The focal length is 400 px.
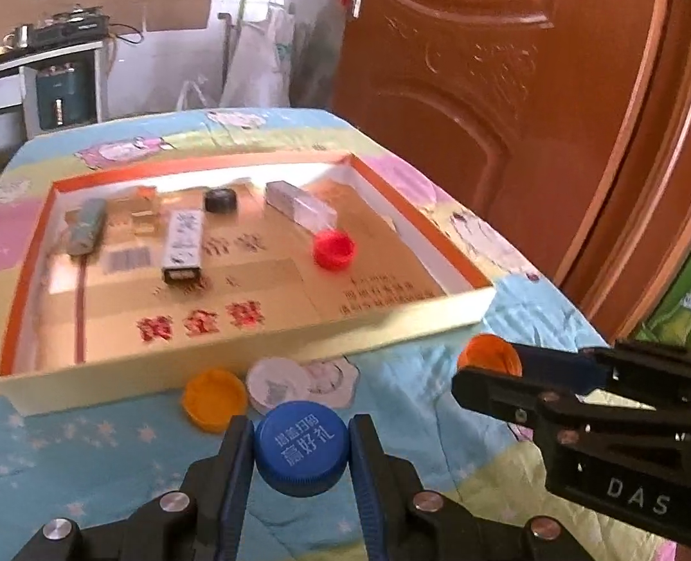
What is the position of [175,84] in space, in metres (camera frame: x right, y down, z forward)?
(-0.835, -1.042, 1.727)

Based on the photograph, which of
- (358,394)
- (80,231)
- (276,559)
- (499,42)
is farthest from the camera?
(499,42)

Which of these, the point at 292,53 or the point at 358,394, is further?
the point at 292,53

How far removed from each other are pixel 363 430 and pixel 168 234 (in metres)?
0.24

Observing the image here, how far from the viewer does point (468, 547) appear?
5.8 centimetres

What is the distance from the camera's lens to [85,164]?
15.23 inches

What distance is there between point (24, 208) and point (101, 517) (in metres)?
0.33

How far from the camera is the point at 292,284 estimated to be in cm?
26.4

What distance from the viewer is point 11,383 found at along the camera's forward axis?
0.13 meters

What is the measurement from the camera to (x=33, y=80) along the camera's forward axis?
3.554 feet

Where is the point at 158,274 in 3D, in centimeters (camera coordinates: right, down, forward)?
(-12.3, -0.6, 24.1)

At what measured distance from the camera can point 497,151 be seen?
0.67 metres

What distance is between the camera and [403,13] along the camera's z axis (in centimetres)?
78.0

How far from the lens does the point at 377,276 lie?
291mm

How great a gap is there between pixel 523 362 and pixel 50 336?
26.1 centimetres

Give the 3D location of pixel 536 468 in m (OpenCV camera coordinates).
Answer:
(0.111, 0.101, 0.186)

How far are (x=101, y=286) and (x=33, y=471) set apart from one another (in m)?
0.13

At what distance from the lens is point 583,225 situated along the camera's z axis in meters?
0.56

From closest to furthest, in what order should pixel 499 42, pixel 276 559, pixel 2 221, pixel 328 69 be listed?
1. pixel 276 559
2. pixel 2 221
3. pixel 499 42
4. pixel 328 69

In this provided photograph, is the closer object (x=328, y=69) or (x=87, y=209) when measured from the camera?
(x=87, y=209)

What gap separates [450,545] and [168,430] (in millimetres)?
152

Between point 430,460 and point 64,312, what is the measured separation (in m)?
0.23

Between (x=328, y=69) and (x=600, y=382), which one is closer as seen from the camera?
(x=600, y=382)
